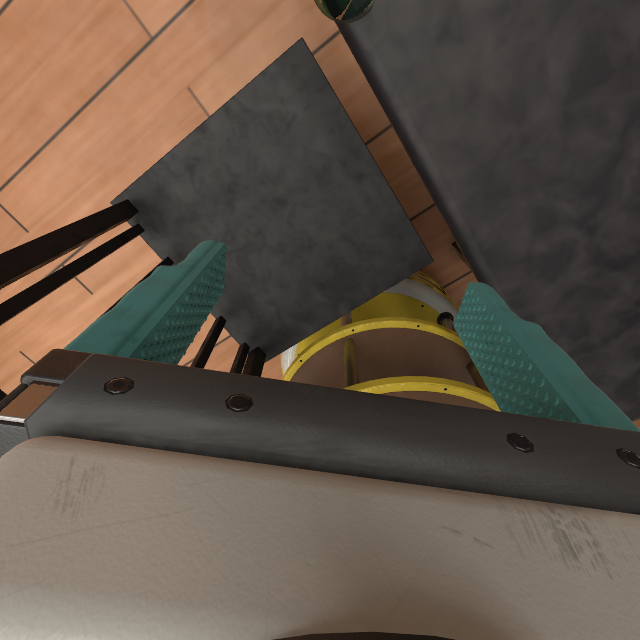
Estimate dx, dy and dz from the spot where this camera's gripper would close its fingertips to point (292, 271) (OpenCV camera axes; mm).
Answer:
(-68, -85, 639)

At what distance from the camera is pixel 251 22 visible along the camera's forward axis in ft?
3.266

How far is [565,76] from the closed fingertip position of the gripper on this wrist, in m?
0.408

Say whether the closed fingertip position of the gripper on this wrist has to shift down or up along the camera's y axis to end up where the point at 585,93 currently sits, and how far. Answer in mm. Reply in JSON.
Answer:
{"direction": "up", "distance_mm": 223}

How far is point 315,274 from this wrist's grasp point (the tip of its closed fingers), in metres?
0.646

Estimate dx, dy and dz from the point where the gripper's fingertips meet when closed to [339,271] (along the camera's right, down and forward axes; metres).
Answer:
(0.029, -0.085, 0.637)

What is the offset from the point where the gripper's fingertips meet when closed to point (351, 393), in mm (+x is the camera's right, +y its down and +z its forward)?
(-5, 30, -109)

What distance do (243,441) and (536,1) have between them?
509 millimetres

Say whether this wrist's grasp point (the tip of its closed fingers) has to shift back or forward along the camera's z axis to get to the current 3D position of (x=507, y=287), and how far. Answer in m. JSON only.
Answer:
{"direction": "forward", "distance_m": 0.336}

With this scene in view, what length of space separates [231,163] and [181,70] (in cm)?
52.9

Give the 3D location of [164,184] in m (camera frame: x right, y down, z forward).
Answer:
(-0.293, -0.255, 0.747)

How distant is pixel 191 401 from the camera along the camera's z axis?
0.221ft

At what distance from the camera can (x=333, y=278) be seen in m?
0.829

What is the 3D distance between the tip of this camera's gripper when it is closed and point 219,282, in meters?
0.056

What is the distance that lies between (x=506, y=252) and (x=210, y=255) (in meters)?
0.443

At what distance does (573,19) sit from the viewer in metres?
0.389

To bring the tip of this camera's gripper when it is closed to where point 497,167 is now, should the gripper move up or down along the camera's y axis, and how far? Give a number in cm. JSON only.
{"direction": "up", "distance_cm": 15.9}

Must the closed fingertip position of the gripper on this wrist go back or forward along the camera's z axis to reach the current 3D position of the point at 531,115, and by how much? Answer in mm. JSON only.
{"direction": "forward", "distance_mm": 244}

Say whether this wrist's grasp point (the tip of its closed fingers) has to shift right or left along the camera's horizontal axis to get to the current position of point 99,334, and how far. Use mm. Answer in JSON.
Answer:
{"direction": "left", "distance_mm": 66}

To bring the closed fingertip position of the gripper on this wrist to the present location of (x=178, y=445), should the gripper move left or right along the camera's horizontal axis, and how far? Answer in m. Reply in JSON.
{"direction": "left", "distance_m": 0.033}
